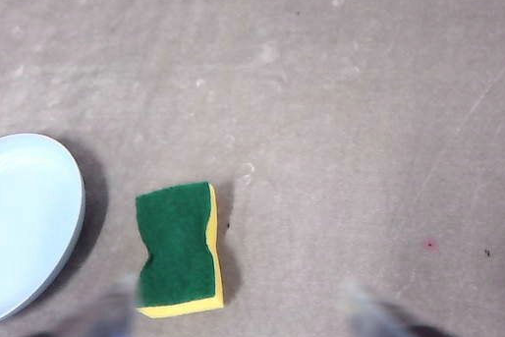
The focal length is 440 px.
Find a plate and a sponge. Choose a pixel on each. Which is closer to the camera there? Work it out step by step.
Plate: pixel (2, 216), depth: about 45.0 cm
Sponge: pixel (177, 216), depth: about 35.6 cm
Compare the depths: 35.6 < 45.0
Answer: sponge
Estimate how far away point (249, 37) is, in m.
0.47
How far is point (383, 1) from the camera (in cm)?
43.3
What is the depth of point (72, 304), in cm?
39.2
